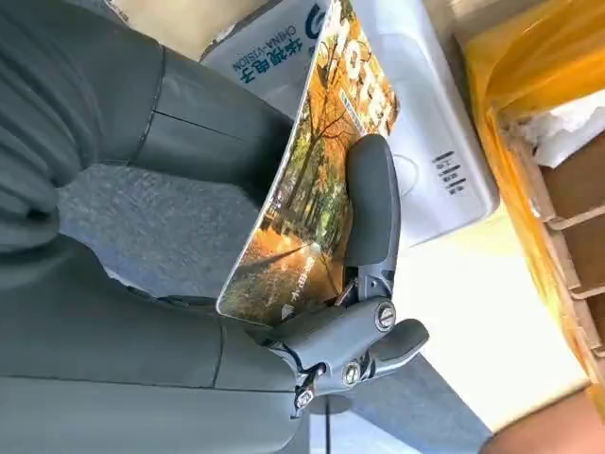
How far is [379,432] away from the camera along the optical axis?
8.858 ft

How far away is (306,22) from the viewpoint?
134mm

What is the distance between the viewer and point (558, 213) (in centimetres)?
11.5

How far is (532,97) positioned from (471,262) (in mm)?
156

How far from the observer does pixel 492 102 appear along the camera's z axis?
123 millimetres

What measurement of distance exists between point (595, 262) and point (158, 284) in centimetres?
155.0

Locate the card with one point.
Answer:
[319,180]

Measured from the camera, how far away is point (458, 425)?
8.736 feet

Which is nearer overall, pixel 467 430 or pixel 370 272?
pixel 370 272

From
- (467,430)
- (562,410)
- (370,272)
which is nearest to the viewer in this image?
(370,272)

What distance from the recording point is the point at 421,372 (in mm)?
2073

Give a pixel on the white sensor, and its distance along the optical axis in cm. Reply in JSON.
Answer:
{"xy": [432, 142], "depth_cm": 15.4}

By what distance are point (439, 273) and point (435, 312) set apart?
0.05 m

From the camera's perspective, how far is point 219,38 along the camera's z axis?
0.15 metres

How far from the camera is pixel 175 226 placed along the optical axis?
1.31m

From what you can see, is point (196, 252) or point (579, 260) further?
point (196, 252)

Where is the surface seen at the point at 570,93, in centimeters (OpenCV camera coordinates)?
(7.6, -3.8, 10.9)

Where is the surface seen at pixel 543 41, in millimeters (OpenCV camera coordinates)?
(75, -58, 121)
